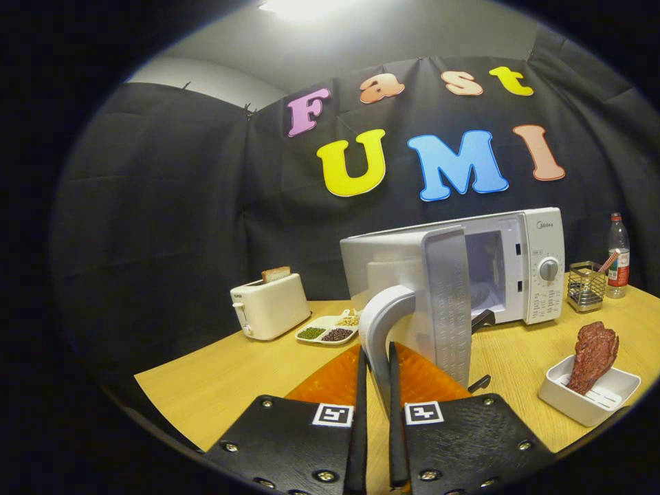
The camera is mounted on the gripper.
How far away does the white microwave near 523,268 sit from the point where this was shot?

26.2 cm

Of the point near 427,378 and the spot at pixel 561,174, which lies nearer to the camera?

the point near 427,378

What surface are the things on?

They are on a light wooden table.

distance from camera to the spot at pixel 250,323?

53.8 cm

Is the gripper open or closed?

It looks nearly closed, with its fingers around the microwave door handle.

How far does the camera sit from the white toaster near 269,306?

54.6 cm

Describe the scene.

A gripper with orange fingers is at the handle of a white microwave's open door. Around the microwave are a white toaster with bread, a divided dish of small foods, a wire basket, a bottle and a white tray holding a piece of dark reddish meat. Colourful letters spelling "Fast UMI" hang on a black cloth backdrop.

